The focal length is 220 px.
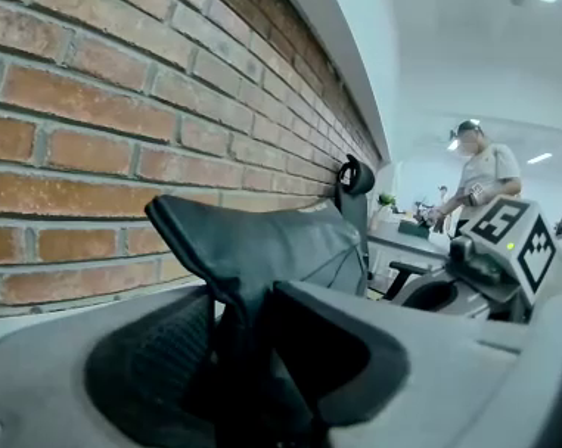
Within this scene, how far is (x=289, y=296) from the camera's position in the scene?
0.353ft

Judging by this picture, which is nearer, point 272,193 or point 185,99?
point 185,99

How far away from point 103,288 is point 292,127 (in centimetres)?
57.3

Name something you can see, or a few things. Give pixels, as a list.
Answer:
- person (483, 167)

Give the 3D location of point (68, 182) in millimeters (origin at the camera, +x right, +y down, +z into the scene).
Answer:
(-243, -38, 186)

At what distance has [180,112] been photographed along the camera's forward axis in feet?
0.943

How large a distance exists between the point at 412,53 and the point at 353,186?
146.0cm

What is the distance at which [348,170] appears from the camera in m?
1.091

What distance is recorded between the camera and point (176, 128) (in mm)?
291

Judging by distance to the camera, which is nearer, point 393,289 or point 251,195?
point 251,195

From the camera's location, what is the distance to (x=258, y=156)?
0.492 meters

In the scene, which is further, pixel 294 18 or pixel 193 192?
pixel 294 18

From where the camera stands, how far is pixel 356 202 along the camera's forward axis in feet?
3.540

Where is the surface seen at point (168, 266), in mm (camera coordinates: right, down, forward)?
(-190, 78, 359)

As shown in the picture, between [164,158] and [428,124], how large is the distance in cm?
263.8

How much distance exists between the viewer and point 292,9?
0.434 meters

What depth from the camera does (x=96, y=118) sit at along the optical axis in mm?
189

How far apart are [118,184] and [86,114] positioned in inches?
3.95
